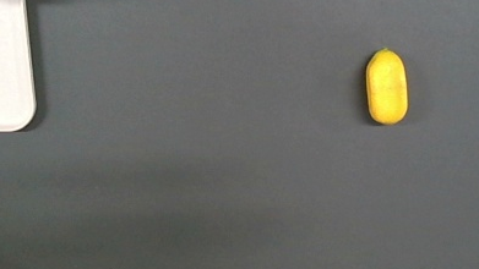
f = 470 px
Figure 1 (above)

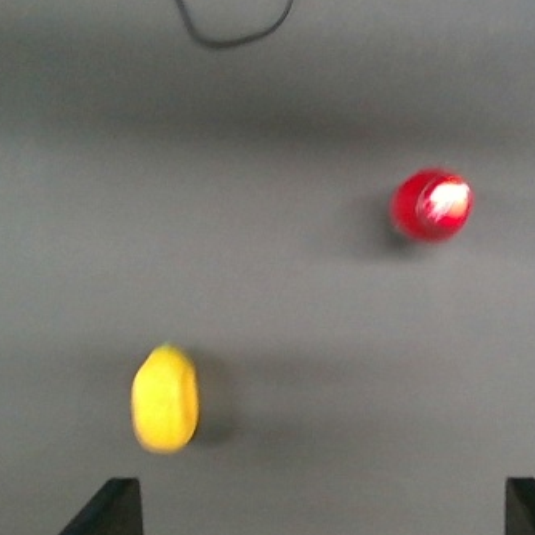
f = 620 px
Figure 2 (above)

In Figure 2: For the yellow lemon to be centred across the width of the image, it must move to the right.
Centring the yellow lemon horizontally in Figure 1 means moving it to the left.
